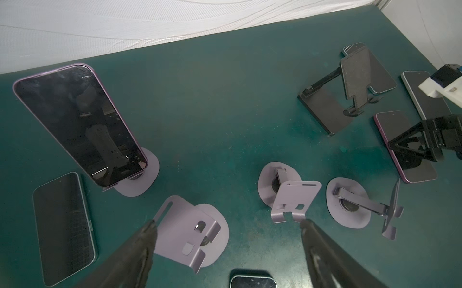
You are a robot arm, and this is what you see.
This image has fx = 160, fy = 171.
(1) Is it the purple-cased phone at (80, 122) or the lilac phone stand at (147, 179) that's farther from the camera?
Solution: lilac phone stand
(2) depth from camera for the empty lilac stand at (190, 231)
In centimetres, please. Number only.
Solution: 20.1
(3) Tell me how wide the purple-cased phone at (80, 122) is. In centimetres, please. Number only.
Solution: 7.6
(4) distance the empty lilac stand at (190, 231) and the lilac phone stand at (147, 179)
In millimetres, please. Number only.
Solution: 146
